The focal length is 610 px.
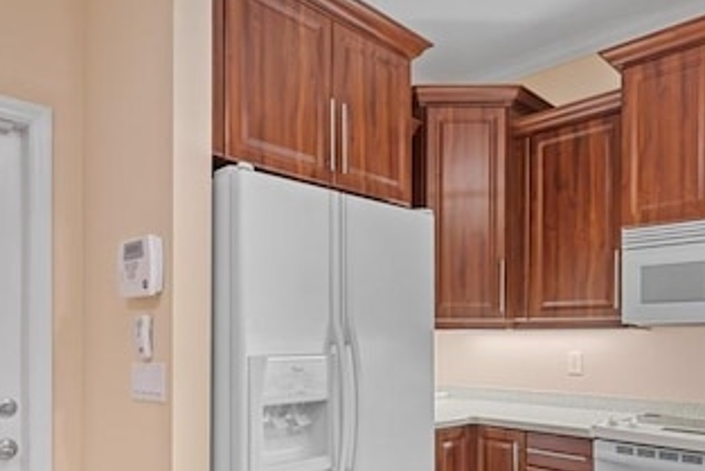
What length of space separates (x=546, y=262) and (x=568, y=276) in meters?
0.14

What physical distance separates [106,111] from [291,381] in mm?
1144

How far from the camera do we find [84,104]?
2327mm

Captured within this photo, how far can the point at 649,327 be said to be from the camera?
2.92m

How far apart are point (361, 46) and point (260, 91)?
0.58 meters

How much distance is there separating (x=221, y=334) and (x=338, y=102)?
1035mm

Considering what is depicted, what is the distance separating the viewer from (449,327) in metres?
3.13

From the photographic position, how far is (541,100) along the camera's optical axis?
348cm

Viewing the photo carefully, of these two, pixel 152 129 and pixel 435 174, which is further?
pixel 435 174

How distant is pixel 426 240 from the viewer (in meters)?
2.48

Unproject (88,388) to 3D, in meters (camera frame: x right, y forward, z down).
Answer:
(-0.96, 2.13, 0.56)

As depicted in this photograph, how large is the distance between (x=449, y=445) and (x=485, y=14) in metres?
2.14

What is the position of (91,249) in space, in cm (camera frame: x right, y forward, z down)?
(-94, 218, 6)

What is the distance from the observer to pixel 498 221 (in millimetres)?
3184

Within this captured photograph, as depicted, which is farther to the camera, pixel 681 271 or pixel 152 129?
pixel 681 271

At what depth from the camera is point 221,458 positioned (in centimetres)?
178

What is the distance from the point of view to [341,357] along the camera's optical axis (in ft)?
6.74

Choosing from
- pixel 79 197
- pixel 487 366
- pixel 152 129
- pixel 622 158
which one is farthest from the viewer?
pixel 487 366

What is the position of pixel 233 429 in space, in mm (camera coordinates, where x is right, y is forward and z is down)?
(-363, 1764, 593)

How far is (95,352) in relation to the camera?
6.89 ft

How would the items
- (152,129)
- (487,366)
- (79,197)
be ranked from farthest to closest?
1. (487,366)
2. (79,197)
3. (152,129)

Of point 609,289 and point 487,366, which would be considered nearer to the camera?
point 609,289

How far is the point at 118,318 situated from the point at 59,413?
18.6 inches
